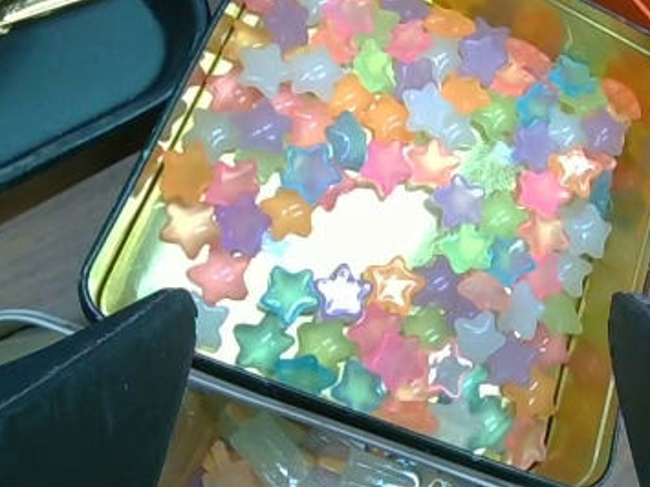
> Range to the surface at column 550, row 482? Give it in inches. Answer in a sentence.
Measured from the camera, the surface at column 550, row 482 is 8.5 in away.
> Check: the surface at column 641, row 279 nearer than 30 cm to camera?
yes
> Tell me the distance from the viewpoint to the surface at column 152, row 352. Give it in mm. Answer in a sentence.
Relative to the camera, the surface at column 152, row 352 sits at a depth of 135 mm.
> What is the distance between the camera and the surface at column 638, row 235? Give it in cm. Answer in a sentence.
The surface at column 638, row 235 is at a depth of 25.7 cm.
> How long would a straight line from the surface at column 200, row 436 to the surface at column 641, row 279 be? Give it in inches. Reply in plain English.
Straight-line distance, the surface at column 200, row 436 to the surface at column 641, row 279: 6.2 in.
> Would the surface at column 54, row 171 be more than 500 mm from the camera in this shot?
no
